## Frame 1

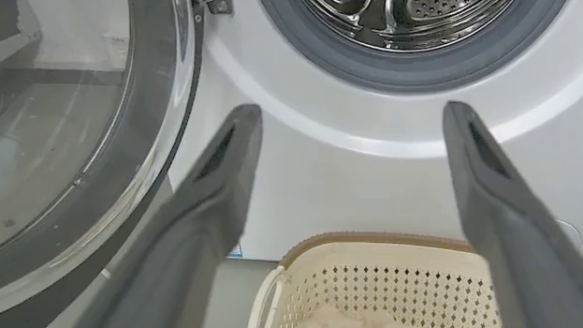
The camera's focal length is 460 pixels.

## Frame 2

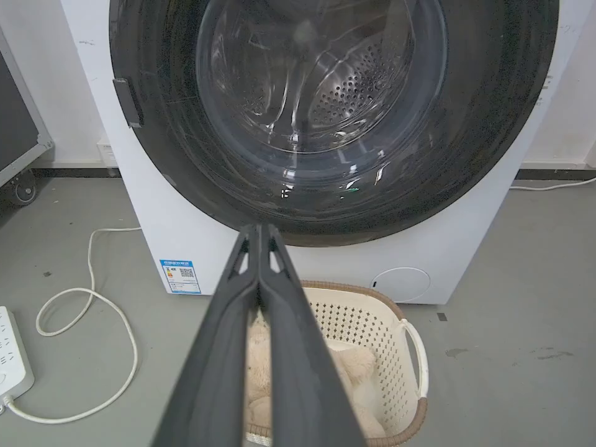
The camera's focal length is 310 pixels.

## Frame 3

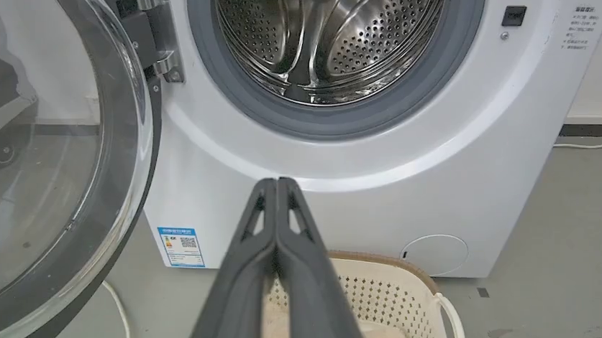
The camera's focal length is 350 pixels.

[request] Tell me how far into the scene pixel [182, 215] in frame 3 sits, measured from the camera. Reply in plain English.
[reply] The camera is 58.6 centimeters from pixel [182, 215] in frame 3.
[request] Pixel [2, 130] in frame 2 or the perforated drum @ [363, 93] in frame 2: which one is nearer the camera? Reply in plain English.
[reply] That's the perforated drum @ [363, 93] in frame 2.
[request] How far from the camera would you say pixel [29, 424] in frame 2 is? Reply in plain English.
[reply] About 48.2 centimeters from the camera.
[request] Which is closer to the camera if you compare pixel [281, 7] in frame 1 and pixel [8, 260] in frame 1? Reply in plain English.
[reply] That would be pixel [8, 260] in frame 1.
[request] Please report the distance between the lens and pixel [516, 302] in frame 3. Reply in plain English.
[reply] About 64.5 centimeters from the camera.
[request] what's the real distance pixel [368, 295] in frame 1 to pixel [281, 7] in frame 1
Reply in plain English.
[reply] I'd say 37.4 centimeters.
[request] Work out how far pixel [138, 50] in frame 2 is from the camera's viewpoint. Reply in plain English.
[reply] Maybe 33.0 centimeters.
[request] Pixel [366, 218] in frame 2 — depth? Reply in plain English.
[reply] Looks like 46.1 centimeters.
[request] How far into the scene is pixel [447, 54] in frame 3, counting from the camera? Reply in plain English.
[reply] Around 42.9 centimeters.
